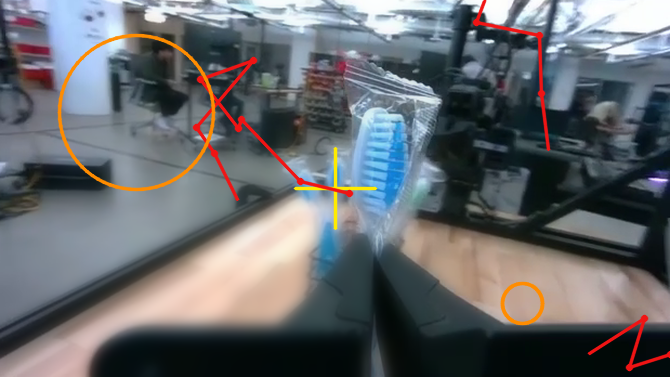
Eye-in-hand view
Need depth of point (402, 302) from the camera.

I'd say 6.8cm.

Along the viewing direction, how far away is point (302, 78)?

409.9cm, roughly.

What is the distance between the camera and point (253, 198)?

It's 67.7cm away.

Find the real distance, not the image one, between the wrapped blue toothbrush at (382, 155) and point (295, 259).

Looks like 41.9cm.

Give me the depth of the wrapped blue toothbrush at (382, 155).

10.7cm from the camera.

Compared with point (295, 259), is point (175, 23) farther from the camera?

yep

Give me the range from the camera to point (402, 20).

I'd say 382.7cm.

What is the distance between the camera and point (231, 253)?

Looks like 49.7cm.

